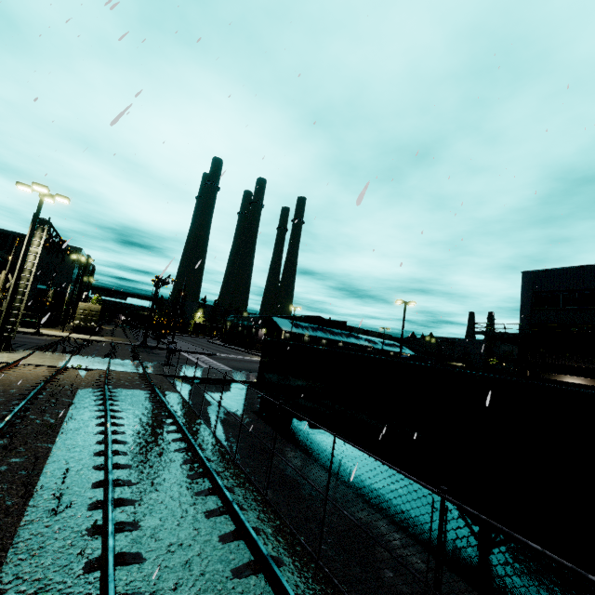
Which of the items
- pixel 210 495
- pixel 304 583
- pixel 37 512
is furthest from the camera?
pixel 210 495

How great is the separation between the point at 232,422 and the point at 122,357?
17428 millimetres

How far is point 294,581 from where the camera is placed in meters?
4.43

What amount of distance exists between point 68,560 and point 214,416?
8.55 metres

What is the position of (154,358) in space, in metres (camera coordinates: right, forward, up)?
(-14.10, 29.39, -6.02)

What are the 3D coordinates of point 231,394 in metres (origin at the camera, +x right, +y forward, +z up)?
(-4.29, 19.22, -6.28)

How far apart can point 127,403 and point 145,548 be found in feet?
28.3

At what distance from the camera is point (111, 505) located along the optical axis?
516 centimetres

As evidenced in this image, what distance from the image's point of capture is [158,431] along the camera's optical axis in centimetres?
952

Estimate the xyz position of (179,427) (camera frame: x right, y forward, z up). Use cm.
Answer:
(-392, 991, -432)

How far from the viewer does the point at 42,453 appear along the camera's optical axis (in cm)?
716

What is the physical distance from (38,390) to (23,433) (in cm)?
455

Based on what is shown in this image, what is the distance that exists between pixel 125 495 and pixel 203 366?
2401 centimetres

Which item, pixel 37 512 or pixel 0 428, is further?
pixel 0 428

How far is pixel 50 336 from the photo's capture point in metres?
33.0

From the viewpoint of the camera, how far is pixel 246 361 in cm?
4272

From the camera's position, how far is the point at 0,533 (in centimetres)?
456

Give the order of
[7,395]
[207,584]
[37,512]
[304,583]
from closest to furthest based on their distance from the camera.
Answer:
[207,584], [304,583], [37,512], [7,395]

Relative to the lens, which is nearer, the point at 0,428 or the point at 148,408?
the point at 0,428

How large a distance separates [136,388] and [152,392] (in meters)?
1.35

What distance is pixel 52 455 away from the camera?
7223 mm

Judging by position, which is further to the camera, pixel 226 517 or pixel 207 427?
pixel 207 427

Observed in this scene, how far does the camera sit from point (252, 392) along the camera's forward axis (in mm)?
21000
